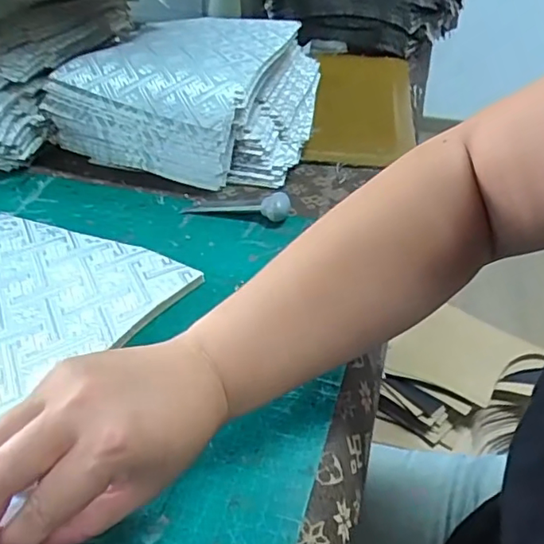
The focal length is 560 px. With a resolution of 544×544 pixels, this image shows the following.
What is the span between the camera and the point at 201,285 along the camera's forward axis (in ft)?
1.43

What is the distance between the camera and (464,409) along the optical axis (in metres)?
0.98

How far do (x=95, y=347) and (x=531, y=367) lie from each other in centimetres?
90.0

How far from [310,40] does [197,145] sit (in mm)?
503

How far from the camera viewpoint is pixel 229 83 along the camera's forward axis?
1.847ft

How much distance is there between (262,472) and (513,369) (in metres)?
0.86

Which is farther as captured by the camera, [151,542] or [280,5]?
[280,5]

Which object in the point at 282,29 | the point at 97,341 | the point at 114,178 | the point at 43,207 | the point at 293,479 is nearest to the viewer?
the point at 293,479

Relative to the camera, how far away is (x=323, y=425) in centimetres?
33.7

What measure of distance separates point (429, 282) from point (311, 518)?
149 mm

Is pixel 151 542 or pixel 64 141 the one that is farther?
pixel 64 141

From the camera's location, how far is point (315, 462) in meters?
0.32

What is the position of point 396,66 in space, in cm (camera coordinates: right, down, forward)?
(21.4, -35.4, 96.7)

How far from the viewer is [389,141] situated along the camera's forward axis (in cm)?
113.0

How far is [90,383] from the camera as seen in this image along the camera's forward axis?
10.00 inches

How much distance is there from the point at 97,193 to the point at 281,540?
15.77 inches

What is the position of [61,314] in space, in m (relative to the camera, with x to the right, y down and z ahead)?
(-0.152, 0.031, 0.405)

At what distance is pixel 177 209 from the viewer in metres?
0.54

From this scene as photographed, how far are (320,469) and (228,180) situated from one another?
34.8cm

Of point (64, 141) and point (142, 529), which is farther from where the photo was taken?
point (64, 141)

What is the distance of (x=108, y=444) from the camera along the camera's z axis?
0.23 metres

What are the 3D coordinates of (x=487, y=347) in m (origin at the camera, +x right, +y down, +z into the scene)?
(0.400, 0.140, 1.044)

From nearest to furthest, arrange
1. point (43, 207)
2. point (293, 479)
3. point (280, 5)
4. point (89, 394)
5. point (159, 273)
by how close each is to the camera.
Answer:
1. point (89, 394)
2. point (293, 479)
3. point (159, 273)
4. point (43, 207)
5. point (280, 5)
